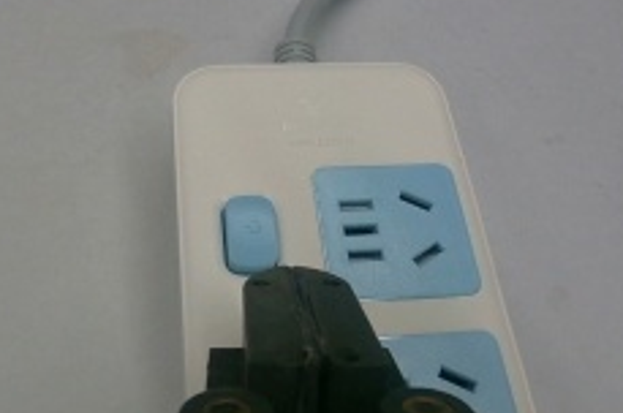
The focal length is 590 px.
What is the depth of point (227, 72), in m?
0.148
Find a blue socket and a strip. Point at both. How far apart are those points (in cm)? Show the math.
Blue socket: at (395, 232), depth ~ 13.2 cm
Strip: at (303, 120), depth ~ 14.3 cm
Difference in the image plane ~ 3.4 cm
Depth difference = 14.3 - 13.2 = 1.1 cm
Total distance = sqrt(difference in the image plane**2 + depth difference**2) = sqrt(3.4**2 + 1.1**2) = 3.6 cm
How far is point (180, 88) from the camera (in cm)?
14.6
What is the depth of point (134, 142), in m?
0.173
